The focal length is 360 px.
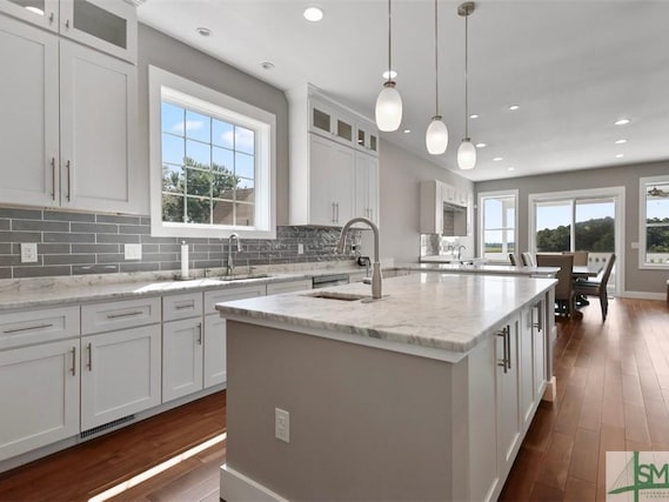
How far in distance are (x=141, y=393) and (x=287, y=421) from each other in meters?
1.33

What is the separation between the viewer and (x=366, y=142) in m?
4.66

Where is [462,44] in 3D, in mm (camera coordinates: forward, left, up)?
(2862, -1039, 1672)

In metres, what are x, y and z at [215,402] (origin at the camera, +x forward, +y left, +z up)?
(2.63, 0.85, -1.09)

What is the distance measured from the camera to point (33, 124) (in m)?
2.02

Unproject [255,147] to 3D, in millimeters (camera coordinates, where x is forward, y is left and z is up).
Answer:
(3728, 801, 1061)

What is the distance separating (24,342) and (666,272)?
934 cm

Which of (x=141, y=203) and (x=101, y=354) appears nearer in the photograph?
(x=101, y=354)

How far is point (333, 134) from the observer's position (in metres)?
4.11

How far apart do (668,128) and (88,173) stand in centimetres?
679

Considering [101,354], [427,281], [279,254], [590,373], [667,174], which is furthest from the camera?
[667,174]

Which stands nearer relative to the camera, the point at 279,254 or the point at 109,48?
the point at 109,48

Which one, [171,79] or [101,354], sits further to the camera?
[171,79]

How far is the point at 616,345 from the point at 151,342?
4559mm

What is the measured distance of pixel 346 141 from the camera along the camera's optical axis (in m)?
4.31

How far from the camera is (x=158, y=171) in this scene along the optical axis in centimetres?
282

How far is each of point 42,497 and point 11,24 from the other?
91.5 inches

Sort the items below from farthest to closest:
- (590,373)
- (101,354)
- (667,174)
(667,174), (590,373), (101,354)

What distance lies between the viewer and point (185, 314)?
2492mm

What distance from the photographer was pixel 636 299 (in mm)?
6874

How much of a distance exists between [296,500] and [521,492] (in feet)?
3.37

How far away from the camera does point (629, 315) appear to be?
535 centimetres

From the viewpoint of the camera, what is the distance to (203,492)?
167cm
